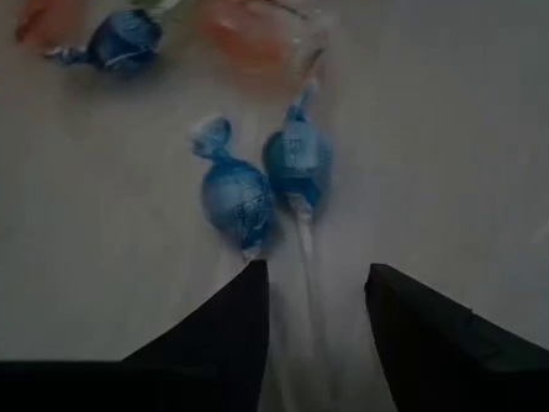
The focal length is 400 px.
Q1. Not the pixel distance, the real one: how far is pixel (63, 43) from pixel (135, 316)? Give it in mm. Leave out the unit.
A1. 117

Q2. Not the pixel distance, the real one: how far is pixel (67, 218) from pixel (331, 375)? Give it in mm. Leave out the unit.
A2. 99

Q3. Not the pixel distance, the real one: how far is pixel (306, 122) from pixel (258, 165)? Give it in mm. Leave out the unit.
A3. 23

